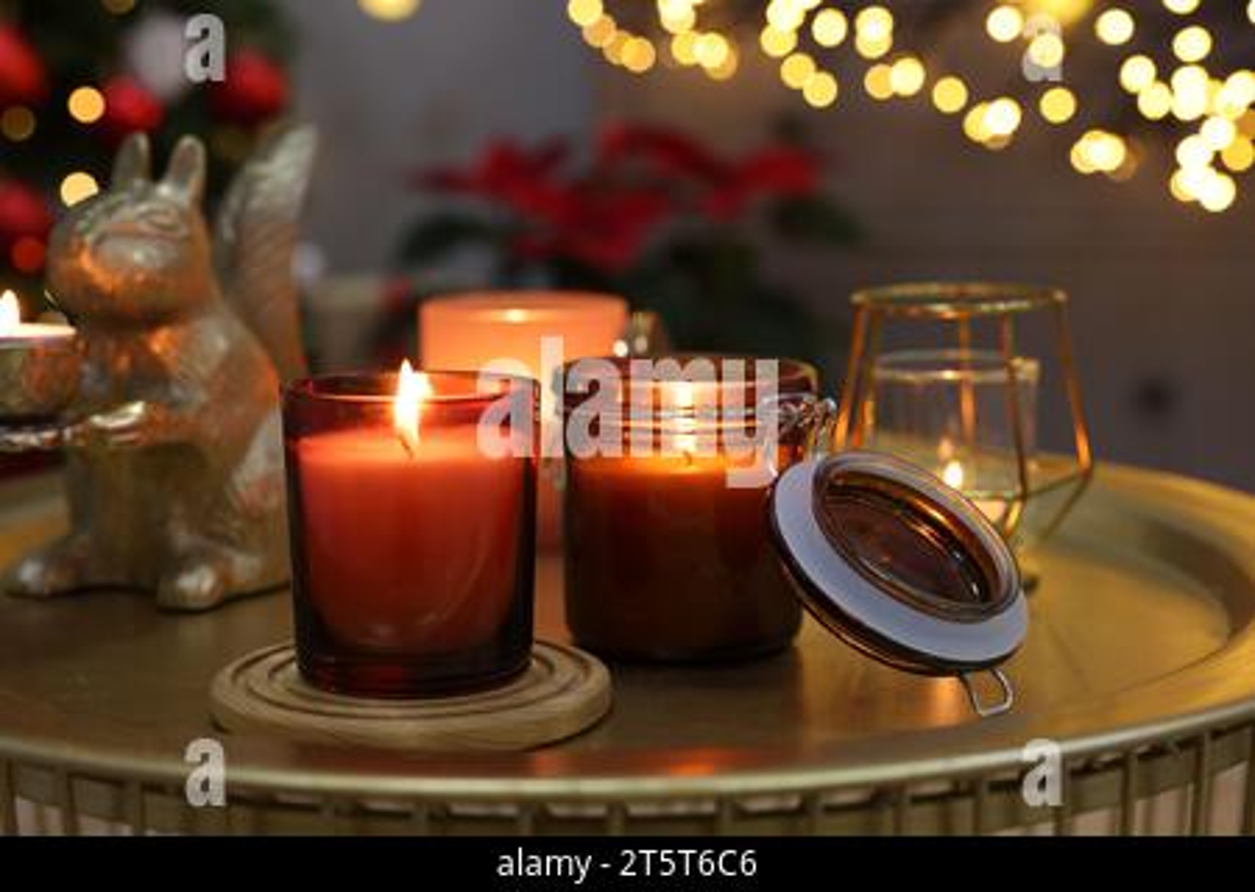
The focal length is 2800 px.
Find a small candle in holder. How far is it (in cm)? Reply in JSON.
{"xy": [411, 531], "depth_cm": 86.7}
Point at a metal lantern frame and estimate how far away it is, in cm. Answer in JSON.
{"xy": [963, 321], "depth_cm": 109.9}
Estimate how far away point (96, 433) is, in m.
1.000
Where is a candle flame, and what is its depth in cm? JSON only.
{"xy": [411, 405], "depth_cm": 85.8}
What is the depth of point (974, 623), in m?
0.860
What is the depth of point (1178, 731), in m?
0.813
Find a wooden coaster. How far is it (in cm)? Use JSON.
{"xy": [416, 723], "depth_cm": 84.2}
